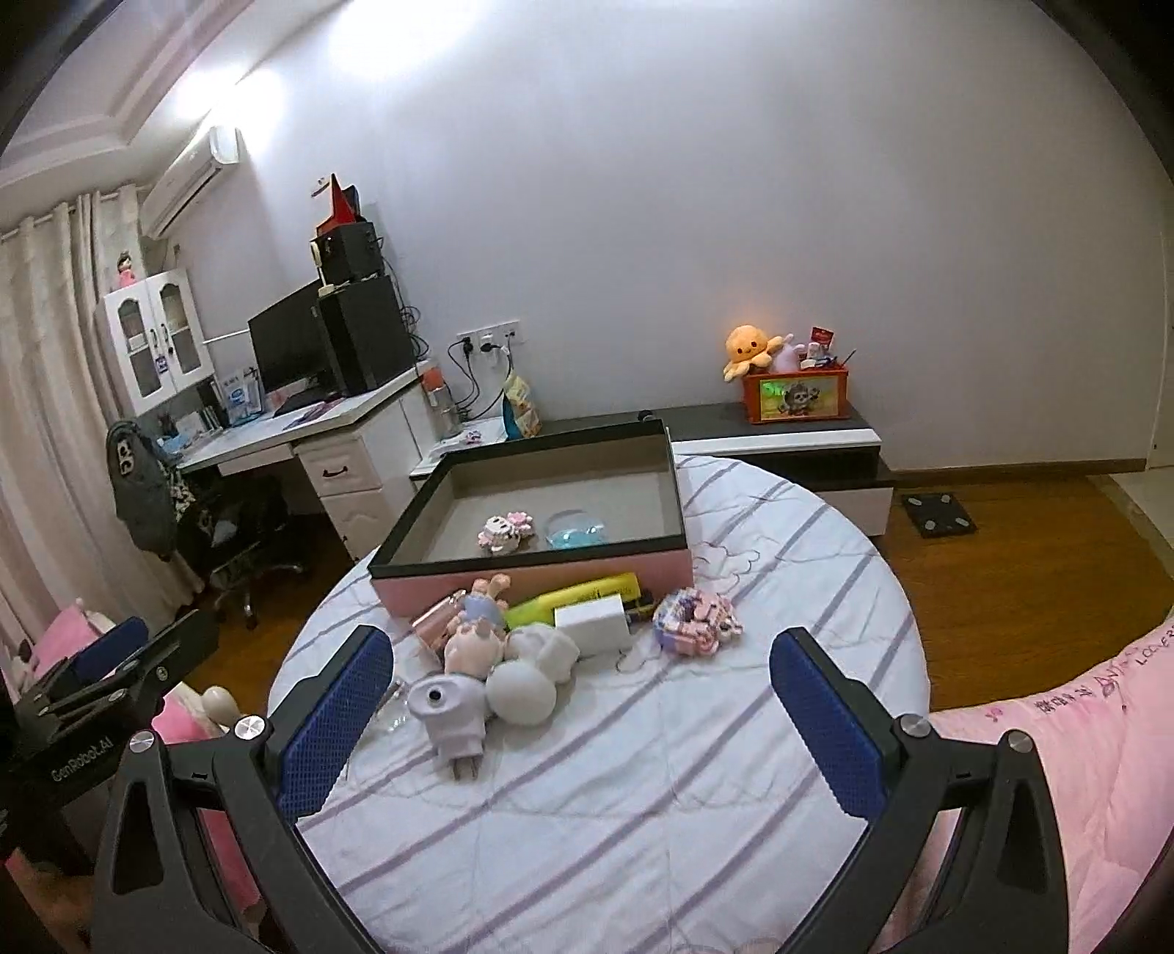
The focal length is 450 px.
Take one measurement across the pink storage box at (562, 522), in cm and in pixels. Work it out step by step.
Actual size ~ 30.3 cm
Opposite edges: (378, 551), (680, 505)
Apparent size = sqrt((680 - 378)**2 + (551 - 505)**2) = 305 px
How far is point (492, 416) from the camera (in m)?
1.66
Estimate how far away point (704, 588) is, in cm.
34.7
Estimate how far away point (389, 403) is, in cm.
134.2
